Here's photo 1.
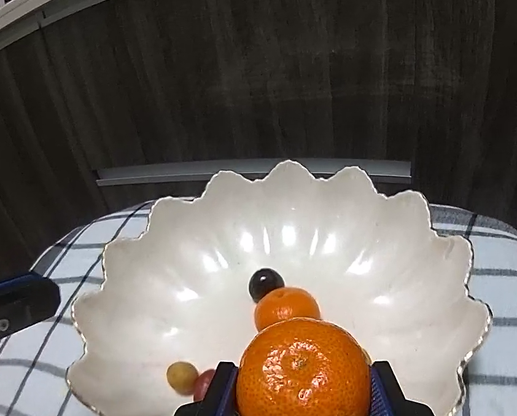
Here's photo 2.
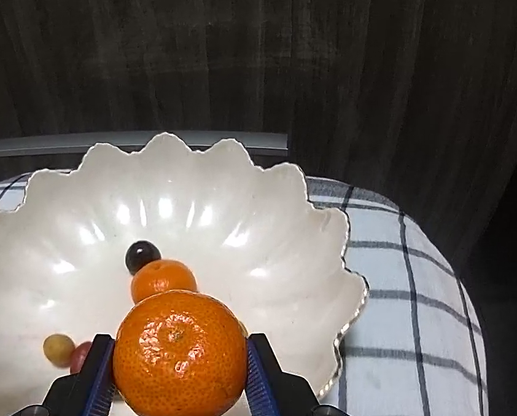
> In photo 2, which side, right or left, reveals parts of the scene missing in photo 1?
right
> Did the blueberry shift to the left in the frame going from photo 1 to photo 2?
yes
